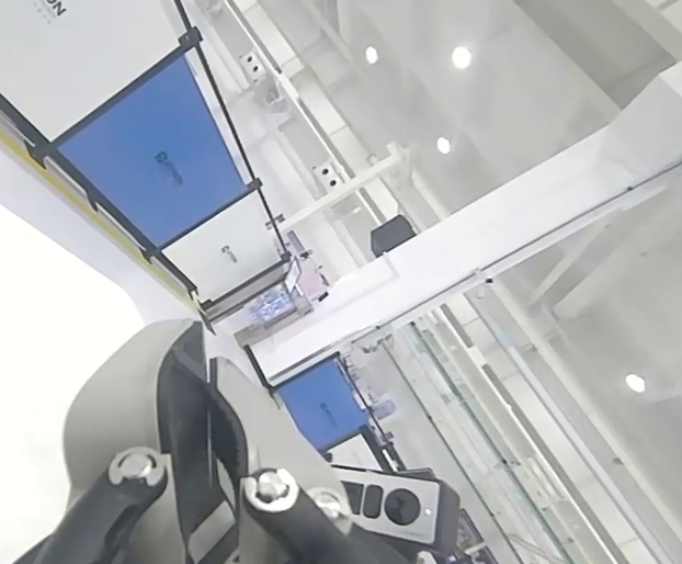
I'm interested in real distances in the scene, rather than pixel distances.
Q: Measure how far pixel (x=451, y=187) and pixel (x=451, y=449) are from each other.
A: 2.73 metres
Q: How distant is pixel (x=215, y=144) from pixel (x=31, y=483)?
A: 2.77 metres
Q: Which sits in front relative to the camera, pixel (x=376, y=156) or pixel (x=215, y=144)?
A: pixel (x=215, y=144)
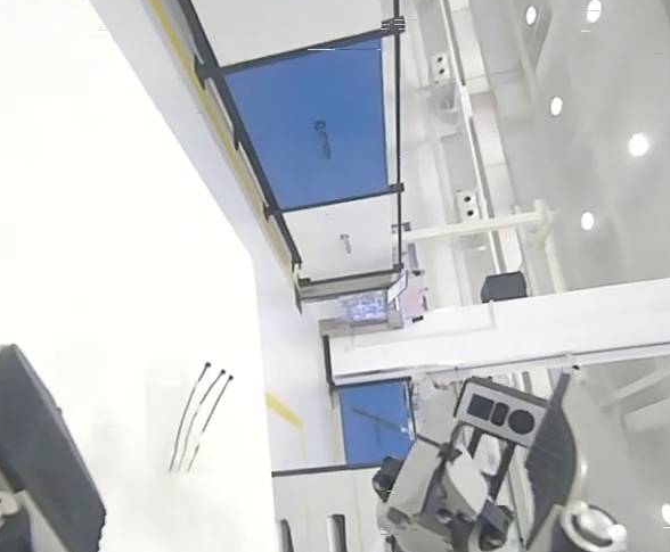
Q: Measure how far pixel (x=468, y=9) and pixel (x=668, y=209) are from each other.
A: 3.22 metres
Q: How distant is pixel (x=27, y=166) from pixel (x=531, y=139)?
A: 6.04 metres
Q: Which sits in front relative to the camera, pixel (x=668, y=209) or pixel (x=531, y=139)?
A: pixel (x=668, y=209)
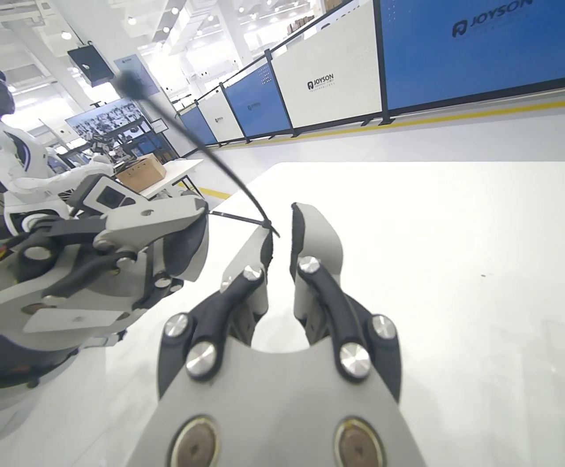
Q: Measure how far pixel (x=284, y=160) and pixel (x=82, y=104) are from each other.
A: 4.57 metres
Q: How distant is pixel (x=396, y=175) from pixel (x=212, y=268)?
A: 0.38 metres
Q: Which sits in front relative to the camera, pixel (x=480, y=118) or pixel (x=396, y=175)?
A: pixel (x=396, y=175)
